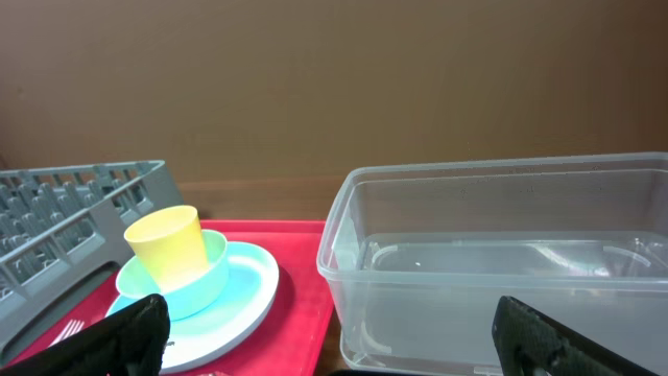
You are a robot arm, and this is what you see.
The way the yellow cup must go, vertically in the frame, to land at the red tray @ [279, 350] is down.
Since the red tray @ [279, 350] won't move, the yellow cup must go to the right in the image to meet it.
